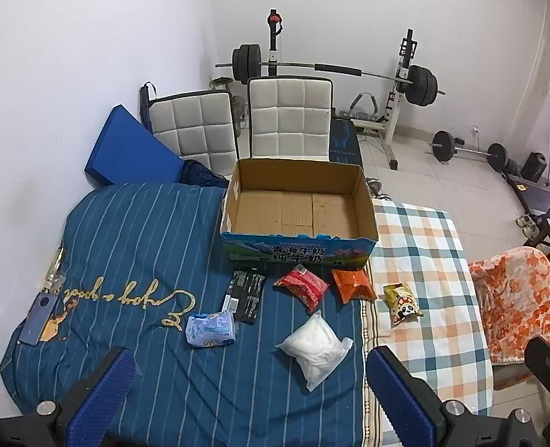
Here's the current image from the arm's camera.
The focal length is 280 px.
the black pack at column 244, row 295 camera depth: 57.9 cm
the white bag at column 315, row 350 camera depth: 45.7 cm
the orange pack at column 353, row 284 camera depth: 56.1 cm
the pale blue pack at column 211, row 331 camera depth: 49.5 cm
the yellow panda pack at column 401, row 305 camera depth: 54.6 cm
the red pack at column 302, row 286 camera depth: 57.7 cm
